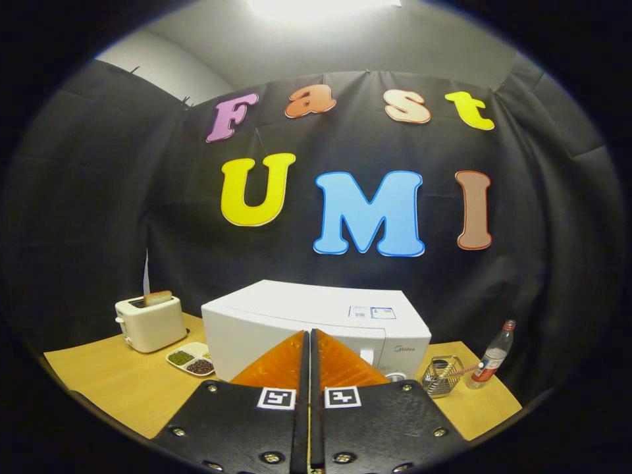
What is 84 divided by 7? 12
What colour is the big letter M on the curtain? The letter M is blue.
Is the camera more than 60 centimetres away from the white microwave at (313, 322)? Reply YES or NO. NO
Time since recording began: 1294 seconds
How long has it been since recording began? It has been 1294 seconds since recording began.
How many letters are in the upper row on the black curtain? Four letters
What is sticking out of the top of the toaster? A slice of bread
